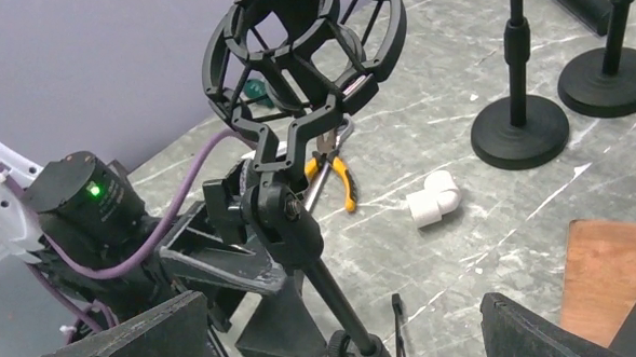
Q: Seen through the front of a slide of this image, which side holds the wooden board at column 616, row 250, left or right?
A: right
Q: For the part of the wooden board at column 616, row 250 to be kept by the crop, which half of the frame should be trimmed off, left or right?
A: left
